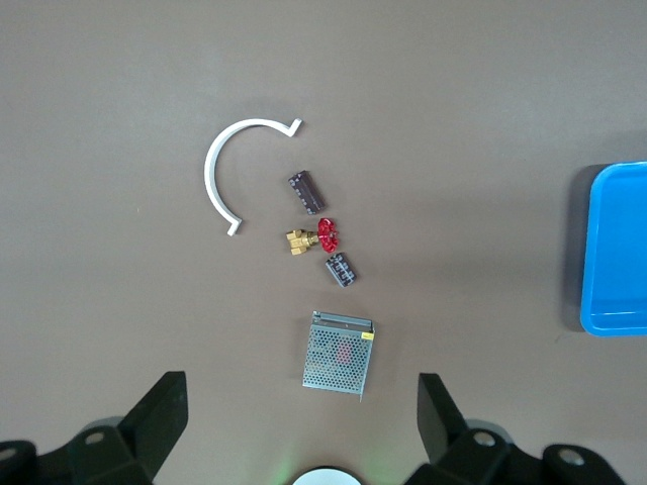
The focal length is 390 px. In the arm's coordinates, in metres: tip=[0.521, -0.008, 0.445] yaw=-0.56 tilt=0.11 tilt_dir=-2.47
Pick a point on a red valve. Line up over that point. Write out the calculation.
Red valve: at (329, 239)
Where the gripper would land: (329, 235)
Error right in the image: about -0.002 m
Error up in the image: about -0.007 m
Image right, in the arm's axes = (cos(yaw), sin(yaw)) = (cos(-0.56), sin(-0.56)) = (0.847, -0.531)
Image up, in the arm's axes = (-sin(yaw), cos(yaw)) = (0.531, 0.847)
Move = error right * image right + error up * image up = -0.002 * (0.847, -0.531) + (-0.007) * (0.531, 0.847) = (-0.005, -0.005) m
Target = tip + move = (0.521, -0.008) + (-0.005, -0.005) = (0.516, -0.013) m
Distance to move = sqrt((-0.005)^2 + (-0.005)^2) = 0.007 m
Lined up before moving (within 0.02 m)? 0.007 < 0.02, so yes
